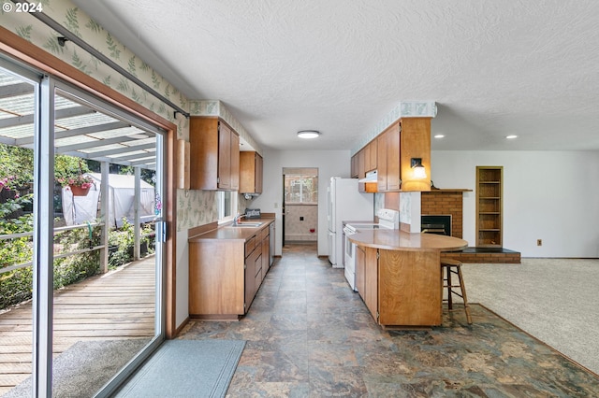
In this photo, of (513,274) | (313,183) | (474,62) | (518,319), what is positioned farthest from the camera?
(313,183)

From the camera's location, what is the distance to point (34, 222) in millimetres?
1331

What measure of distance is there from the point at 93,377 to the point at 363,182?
4057mm

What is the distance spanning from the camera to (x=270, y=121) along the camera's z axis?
3721mm

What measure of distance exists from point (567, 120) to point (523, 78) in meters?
2.07

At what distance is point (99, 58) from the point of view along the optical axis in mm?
1538

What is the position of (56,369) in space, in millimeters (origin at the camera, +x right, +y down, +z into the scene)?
(-1607, 1130, 1772)

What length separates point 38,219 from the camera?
1.34m

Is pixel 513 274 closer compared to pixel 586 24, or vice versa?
pixel 586 24

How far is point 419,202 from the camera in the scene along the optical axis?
3.22 meters

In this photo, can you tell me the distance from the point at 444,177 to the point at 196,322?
5.61 meters

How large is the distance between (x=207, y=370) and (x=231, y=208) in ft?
10.7

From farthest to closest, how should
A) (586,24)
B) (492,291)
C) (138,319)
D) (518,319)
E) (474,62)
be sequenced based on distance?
(492,291) > (518,319) > (138,319) > (474,62) > (586,24)

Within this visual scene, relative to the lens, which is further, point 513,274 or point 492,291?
point 513,274

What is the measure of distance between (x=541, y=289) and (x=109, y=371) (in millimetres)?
5295

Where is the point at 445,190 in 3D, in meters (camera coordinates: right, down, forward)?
(3.10, -0.19, 5.67)

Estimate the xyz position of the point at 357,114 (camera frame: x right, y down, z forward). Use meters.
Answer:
(0.74, -1.07, 3.37)

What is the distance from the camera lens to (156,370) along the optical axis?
204 cm

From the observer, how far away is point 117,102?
1784mm

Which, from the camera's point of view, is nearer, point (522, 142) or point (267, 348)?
point (267, 348)

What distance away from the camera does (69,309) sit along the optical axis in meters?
1.90

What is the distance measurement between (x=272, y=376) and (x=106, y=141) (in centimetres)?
212

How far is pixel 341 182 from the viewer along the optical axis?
16.3ft
